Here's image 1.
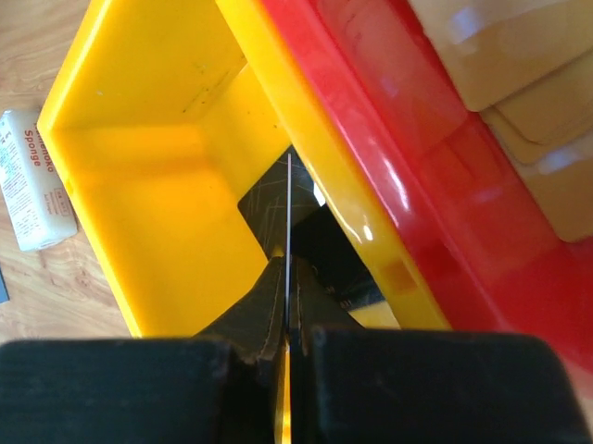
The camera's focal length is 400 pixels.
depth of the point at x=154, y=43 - 14.4 centimeters
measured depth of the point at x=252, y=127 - 19.6 centimeters
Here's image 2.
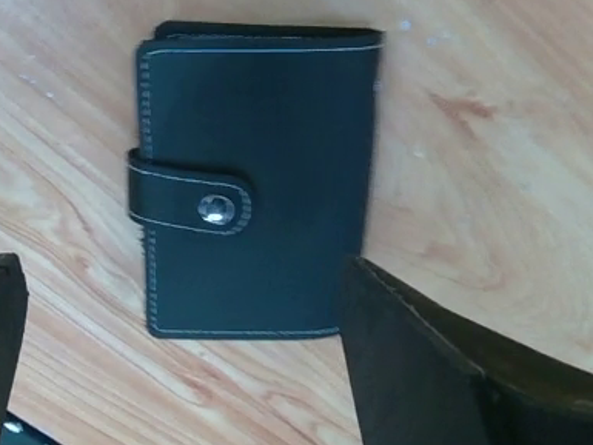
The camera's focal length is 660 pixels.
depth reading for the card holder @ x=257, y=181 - 21.3 centimeters
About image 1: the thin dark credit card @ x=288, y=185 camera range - 18.6 centimeters
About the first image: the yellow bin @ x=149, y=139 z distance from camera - 19.0 centimeters
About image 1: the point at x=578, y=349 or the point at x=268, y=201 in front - the point at x=578, y=349
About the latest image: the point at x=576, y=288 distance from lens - 26.7 centimeters
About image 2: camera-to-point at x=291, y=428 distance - 27.7 centimeters
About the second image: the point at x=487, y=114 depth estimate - 23.5 centimeters
